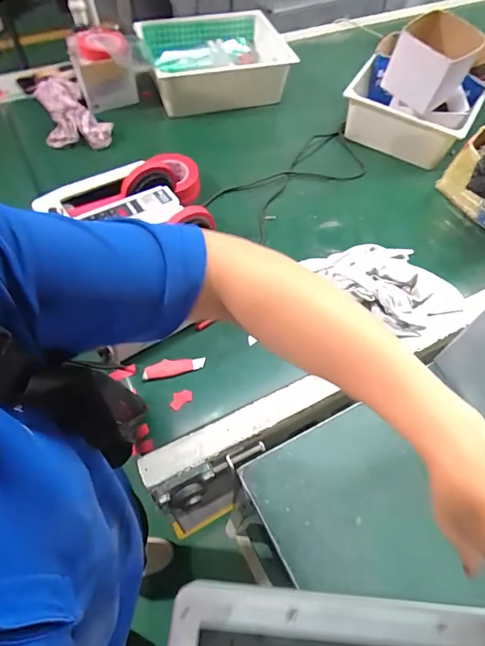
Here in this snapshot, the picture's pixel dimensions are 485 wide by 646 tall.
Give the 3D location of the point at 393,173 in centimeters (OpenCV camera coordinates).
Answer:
(36.9, -36.7, 101.7)

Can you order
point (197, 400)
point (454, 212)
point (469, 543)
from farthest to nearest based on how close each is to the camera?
1. point (454, 212)
2. point (197, 400)
3. point (469, 543)

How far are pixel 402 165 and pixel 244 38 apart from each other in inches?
20.97

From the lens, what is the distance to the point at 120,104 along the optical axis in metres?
1.121

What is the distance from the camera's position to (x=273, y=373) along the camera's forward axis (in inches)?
26.71

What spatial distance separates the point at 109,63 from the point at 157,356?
2.407 ft

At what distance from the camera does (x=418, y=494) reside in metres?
0.586

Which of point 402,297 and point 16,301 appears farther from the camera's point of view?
point 402,297

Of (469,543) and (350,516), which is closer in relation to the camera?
(469,543)

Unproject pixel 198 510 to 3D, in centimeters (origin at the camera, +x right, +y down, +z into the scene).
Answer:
(-8.3, 35.3, 78.3)

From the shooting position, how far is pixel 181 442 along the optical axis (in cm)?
61.6

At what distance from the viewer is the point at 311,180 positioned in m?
0.982

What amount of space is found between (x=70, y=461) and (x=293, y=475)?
395 mm

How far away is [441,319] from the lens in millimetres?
758

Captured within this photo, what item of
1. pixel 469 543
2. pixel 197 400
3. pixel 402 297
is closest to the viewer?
pixel 469 543

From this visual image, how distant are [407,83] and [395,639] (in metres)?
1.039

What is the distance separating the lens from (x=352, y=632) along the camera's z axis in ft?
0.855

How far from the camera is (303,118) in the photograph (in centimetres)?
119.7

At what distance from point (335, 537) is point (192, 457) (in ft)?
0.736

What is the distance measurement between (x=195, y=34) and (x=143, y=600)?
4.837 ft

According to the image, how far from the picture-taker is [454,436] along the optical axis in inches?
10.73

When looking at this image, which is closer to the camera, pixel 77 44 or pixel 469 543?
pixel 469 543

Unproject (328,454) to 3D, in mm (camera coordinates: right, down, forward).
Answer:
(132, 201, 634)
